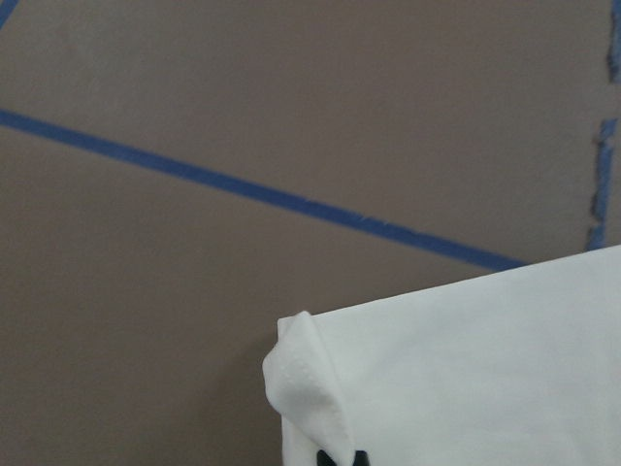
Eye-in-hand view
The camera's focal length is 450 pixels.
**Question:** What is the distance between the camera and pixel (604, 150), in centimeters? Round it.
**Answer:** ~28 cm

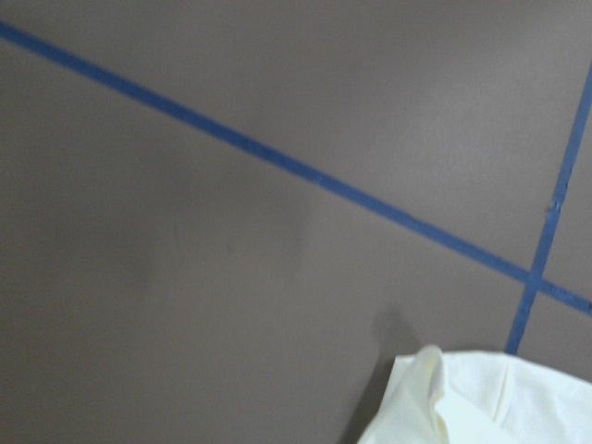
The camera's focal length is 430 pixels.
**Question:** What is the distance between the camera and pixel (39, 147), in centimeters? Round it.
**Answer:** ~25 cm

